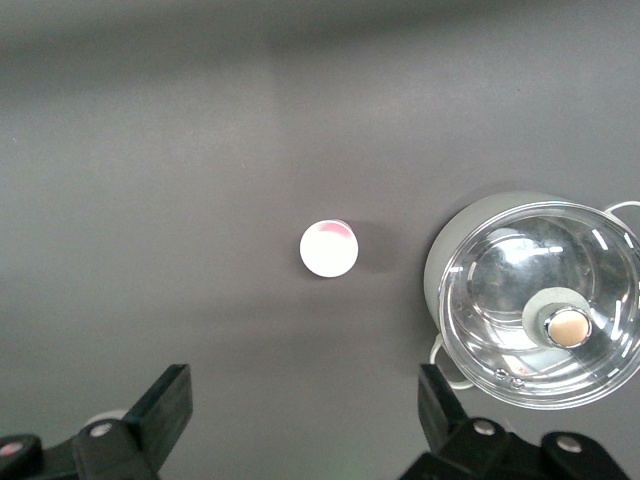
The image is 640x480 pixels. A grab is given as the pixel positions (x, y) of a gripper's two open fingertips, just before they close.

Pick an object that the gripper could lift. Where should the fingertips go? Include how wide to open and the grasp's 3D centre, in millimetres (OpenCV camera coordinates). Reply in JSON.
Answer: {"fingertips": [[304, 227], [361, 243]], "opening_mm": 90, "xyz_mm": [15, -9, 586]}

